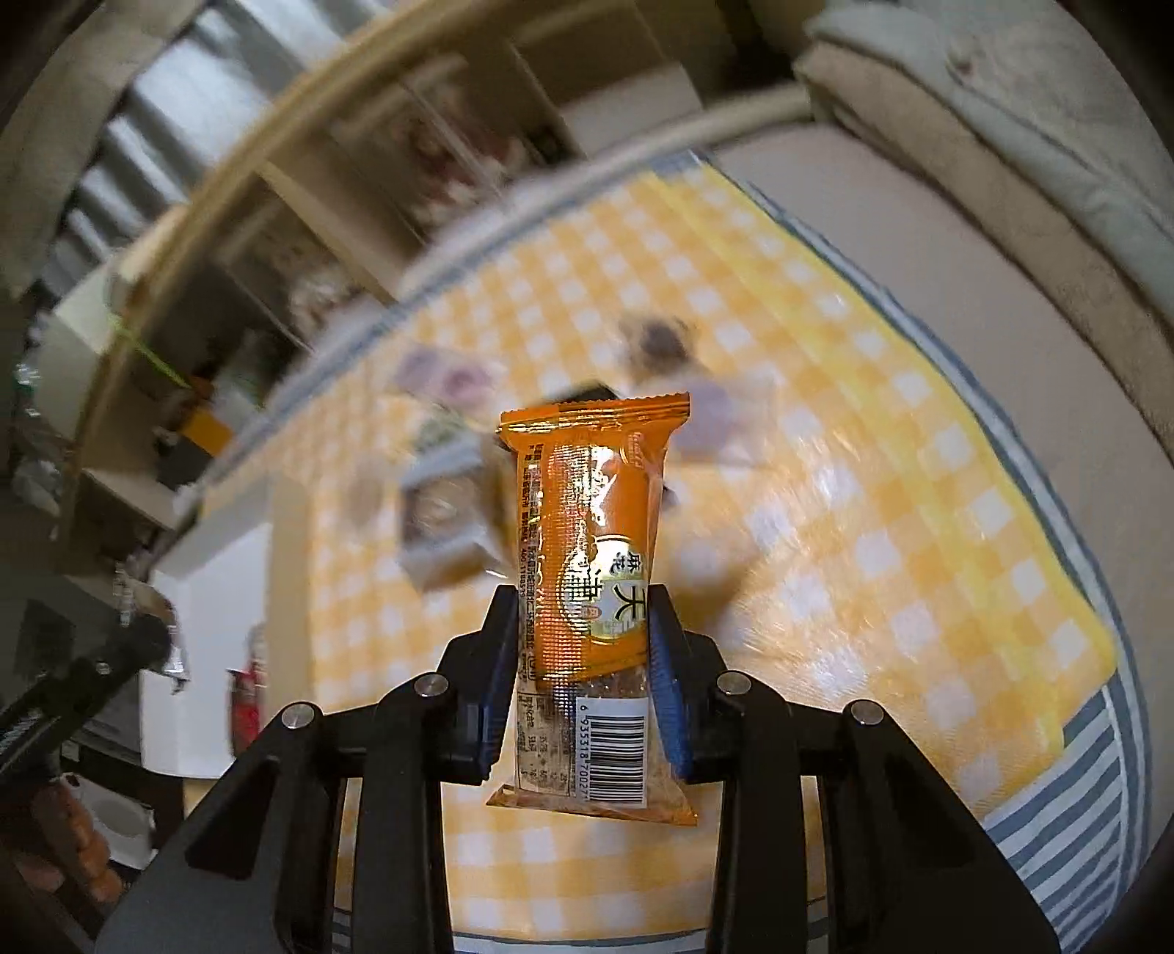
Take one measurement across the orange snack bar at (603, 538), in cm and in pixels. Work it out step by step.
True size ≈ 6.7 cm
Opposite edges: (593, 402), (614, 672)
Size in the image = √((614 - 593)² + (672 - 402)²) = 271 px
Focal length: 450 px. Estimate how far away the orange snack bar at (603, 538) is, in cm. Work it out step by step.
Depth = focal length · true size / size in the image = 450 · 6.7 / 271 = 11.1 cm
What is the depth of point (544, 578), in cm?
10.7
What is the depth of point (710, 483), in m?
0.225
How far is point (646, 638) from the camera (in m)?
0.099
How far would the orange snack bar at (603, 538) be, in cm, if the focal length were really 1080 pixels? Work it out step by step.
Depth = focal length · true size / size in the image = 1080 · 6.7 / 271 = 26.7 cm
